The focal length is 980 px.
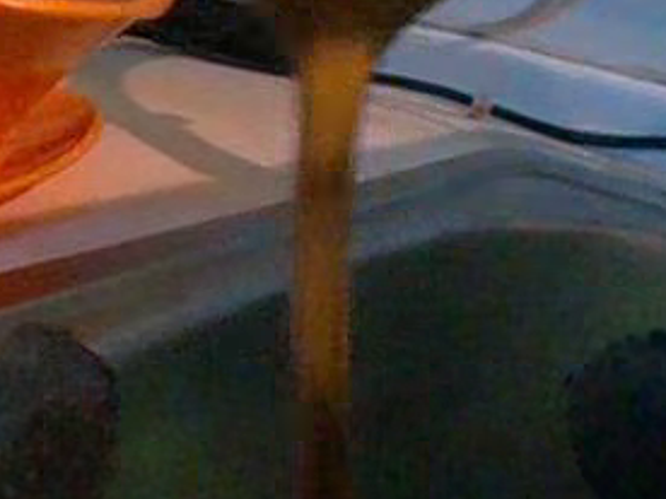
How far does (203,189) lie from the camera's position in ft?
1.057

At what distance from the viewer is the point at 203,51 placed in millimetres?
532

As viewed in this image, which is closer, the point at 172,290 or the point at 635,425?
the point at 635,425

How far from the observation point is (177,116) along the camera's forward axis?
40.9 centimetres

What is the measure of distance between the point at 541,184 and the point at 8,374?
1.126ft

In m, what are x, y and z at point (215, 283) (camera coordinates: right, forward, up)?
(-0.031, 0.256, -0.009)

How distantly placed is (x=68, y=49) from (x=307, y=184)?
168 mm

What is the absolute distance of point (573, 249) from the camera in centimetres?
37.6

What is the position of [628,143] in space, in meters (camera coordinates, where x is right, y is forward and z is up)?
(0.140, 0.472, 0.050)

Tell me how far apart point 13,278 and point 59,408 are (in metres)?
0.156

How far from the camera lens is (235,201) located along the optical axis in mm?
318

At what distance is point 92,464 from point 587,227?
0.315 meters

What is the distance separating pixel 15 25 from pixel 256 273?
92 millimetres

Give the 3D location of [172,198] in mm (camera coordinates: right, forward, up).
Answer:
(-52, 308, 16)

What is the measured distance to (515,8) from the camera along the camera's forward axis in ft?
1.659

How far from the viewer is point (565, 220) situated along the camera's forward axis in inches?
14.98

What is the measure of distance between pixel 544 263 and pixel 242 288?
6.03 inches

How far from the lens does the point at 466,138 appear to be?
1.497 feet

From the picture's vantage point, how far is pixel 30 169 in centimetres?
27.4
